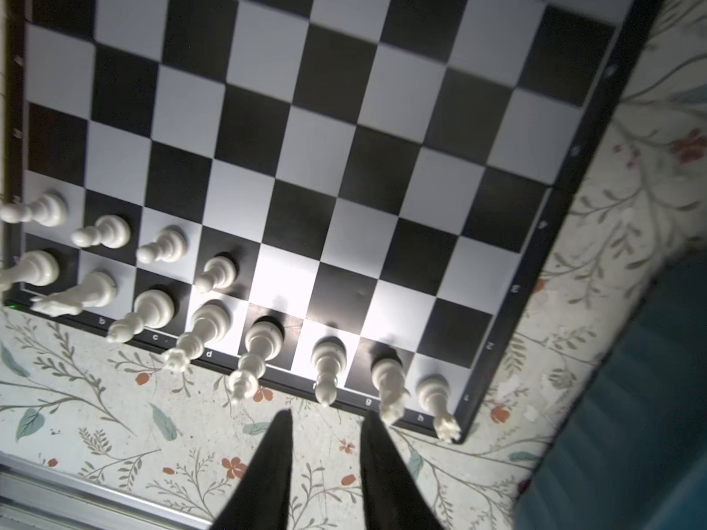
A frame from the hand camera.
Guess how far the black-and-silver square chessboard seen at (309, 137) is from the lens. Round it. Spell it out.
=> five inches
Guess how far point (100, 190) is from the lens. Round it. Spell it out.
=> six inches
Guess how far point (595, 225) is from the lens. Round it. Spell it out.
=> seven inches
